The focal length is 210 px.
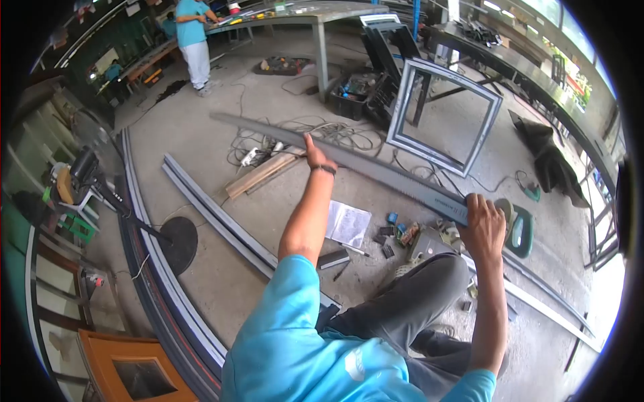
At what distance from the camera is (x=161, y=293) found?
0.801 metres

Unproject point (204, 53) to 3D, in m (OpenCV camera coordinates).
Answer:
(-1.151, -1.564, 1.426)

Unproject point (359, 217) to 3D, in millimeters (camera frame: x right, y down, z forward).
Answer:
(213, 52, 1014)

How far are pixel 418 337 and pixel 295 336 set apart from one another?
0.676 metres

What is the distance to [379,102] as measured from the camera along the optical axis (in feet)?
4.191

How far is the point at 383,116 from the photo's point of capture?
1221 millimetres

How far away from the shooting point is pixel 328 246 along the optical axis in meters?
0.938

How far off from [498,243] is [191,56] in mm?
2493

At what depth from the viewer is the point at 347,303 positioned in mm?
814

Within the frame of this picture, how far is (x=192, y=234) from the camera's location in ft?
3.239

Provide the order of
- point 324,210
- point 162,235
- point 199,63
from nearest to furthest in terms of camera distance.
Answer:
point 324,210 → point 162,235 → point 199,63

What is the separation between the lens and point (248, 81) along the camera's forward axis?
186.7 centimetres

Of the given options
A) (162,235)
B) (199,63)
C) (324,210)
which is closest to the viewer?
(324,210)

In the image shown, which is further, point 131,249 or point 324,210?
point 131,249

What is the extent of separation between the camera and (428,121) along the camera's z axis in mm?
1320

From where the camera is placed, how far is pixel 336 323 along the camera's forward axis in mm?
491

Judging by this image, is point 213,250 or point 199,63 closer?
point 213,250

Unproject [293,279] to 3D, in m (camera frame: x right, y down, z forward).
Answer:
(-0.036, 0.110, 0.299)

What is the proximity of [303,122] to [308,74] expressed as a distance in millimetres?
861

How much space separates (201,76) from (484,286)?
2.649 meters

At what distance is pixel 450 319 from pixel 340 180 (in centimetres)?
95.1

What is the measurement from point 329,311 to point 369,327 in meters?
0.170
